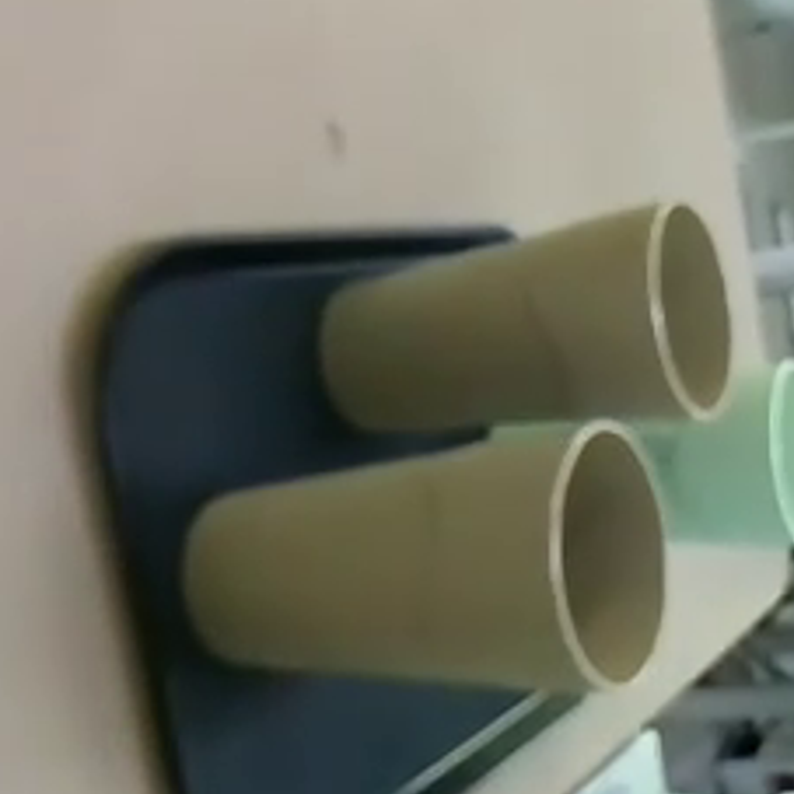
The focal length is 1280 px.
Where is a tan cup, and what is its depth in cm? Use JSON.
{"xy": [501, 561], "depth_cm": 37.0}
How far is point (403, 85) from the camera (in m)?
0.607
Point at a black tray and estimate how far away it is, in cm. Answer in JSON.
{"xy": [306, 778], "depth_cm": 50.3}
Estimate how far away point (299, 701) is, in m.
0.504
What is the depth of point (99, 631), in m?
0.415
